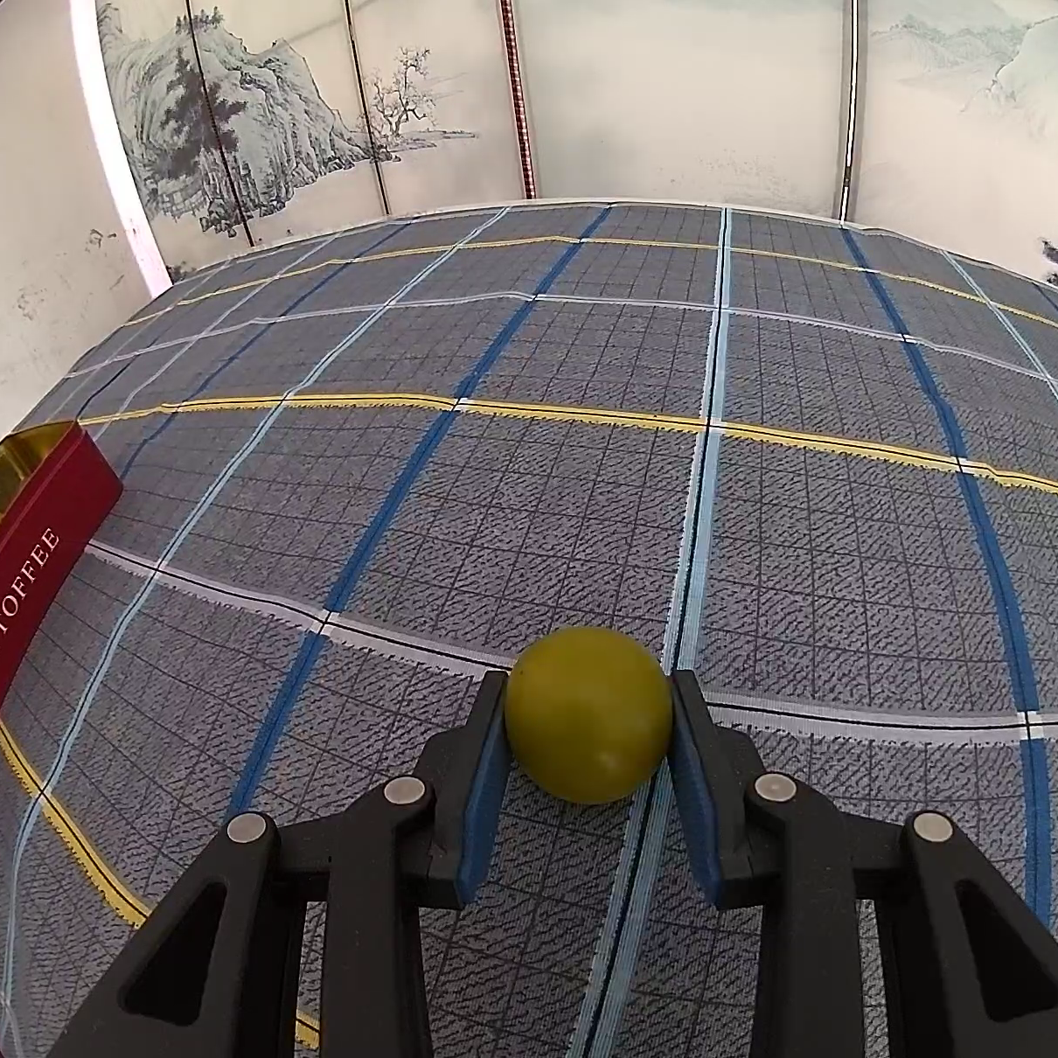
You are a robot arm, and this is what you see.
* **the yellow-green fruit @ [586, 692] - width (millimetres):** 32
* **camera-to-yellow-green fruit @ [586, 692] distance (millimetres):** 97
